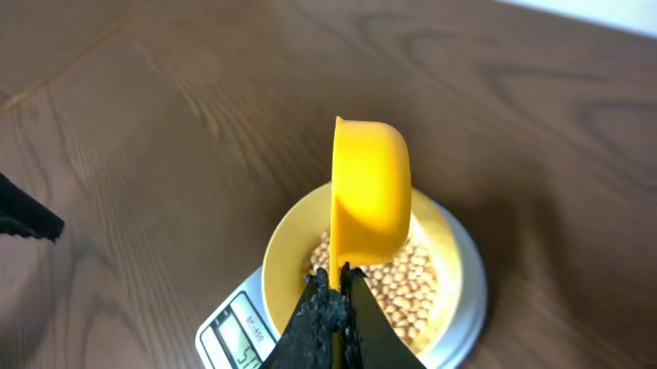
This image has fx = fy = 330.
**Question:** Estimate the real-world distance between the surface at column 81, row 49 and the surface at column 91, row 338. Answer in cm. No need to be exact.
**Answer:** 64 cm

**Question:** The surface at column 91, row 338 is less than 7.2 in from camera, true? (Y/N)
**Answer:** N

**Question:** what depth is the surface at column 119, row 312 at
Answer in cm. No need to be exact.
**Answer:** 34 cm

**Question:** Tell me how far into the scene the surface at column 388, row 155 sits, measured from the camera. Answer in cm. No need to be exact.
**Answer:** 11 cm

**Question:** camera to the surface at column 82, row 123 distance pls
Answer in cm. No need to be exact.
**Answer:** 56 cm

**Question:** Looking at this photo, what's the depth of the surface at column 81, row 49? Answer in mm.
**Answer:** 700 mm

